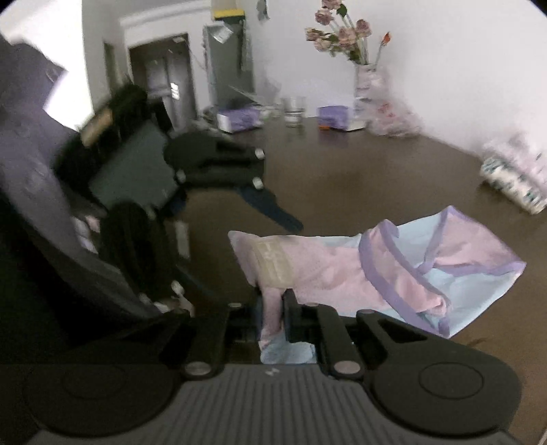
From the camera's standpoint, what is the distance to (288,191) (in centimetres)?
43.5

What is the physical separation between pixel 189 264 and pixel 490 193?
1.851ft

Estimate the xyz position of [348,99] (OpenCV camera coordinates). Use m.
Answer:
(0.255, -0.461, 0.767)

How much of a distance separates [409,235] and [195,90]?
4.72m

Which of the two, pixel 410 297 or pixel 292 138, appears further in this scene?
pixel 292 138

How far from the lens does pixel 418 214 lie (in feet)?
1.12

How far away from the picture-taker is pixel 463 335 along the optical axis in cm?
17.4

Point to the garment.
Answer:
[342, 270]

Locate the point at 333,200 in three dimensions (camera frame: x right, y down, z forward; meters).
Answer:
(0.094, -0.053, 0.394)

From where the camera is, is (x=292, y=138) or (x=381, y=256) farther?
(x=292, y=138)

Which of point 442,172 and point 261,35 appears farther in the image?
point 261,35

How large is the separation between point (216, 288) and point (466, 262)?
0.921 feet

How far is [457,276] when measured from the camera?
219 mm

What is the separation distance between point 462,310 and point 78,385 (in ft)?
0.87

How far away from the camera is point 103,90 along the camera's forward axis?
2.45m

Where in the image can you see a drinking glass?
(294, 113)

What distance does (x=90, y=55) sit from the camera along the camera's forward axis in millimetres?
1888

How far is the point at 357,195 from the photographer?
40.1cm

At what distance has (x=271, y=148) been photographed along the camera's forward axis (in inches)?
26.16

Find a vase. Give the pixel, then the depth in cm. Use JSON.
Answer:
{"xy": [368, 92], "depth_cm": 85.4}
